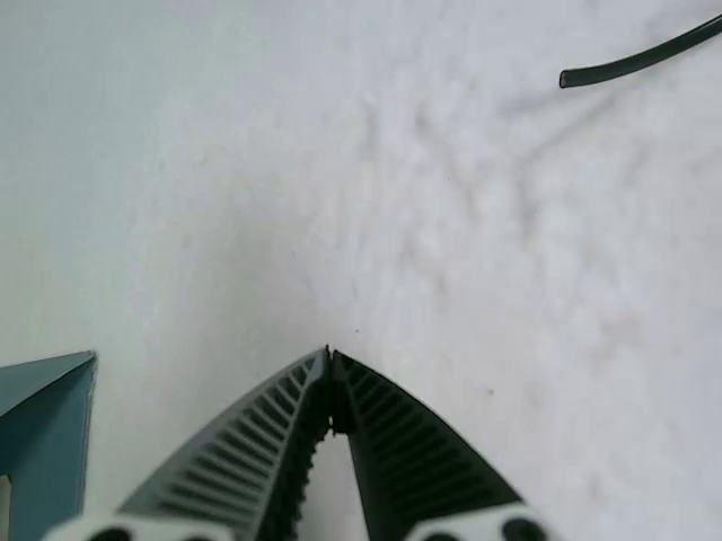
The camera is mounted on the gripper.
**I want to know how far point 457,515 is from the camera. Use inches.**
3.1 in

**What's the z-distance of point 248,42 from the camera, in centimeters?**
24.4 cm

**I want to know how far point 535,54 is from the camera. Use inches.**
7.3 in

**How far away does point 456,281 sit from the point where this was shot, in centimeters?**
17.2 cm

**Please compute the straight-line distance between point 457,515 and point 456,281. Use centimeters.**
10.1 cm

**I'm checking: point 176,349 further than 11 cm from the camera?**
yes

